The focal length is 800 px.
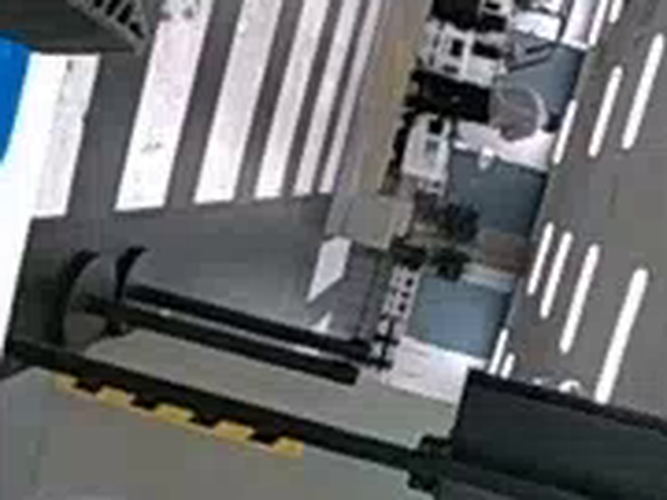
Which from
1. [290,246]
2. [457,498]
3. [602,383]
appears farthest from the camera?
[602,383]

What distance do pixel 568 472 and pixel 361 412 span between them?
40.42 inches

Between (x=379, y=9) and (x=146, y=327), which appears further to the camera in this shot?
(x=379, y=9)

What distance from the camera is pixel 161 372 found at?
257.7cm

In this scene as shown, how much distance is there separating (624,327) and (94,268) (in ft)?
15.743

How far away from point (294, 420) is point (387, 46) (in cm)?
516.0

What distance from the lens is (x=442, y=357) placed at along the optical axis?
451.55 inches

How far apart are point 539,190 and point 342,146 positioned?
234.51 inches

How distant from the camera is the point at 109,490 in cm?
246.4

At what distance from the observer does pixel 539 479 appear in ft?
5.259

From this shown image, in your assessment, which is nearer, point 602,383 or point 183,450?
point 183,450

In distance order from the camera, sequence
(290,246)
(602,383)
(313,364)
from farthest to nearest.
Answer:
(602,383) → (290,246) → (313,364)

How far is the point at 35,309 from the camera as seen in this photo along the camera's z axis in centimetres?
226.0

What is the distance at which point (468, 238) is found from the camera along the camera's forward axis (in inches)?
444.56

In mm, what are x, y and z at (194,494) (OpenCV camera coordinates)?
(-402, 728, 2425)

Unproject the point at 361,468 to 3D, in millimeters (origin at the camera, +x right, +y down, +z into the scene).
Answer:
(88, 645, 2350)

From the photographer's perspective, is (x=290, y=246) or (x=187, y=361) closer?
(x=187, y=361)

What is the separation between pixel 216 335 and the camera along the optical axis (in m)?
2.378

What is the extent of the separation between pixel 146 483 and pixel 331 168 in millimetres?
3710

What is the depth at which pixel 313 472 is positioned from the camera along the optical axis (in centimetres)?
237.1

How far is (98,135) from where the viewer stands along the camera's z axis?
2.308 meters

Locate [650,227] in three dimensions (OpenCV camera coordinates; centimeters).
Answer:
(259.2, -18.4, 628.9)

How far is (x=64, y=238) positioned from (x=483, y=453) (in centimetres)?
132.3
